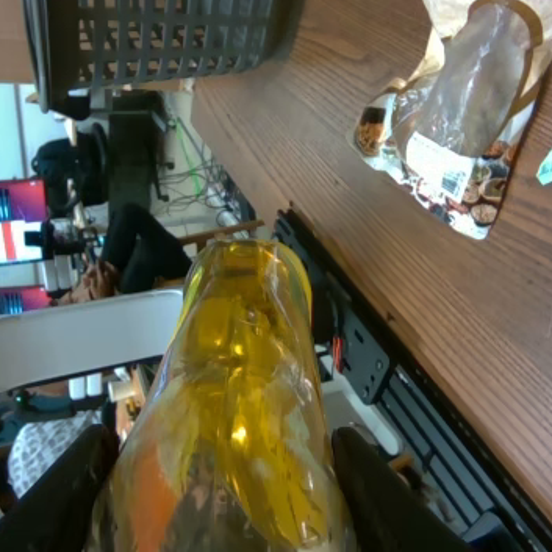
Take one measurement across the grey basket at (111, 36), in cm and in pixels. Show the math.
True size ≈ 25.2 cm
Edges: (32, 50), (269, 50)
Apparent size = 269 - 32 = 237 px
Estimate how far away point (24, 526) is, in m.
0.074
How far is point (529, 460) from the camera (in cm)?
35.0
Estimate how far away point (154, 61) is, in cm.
52.1
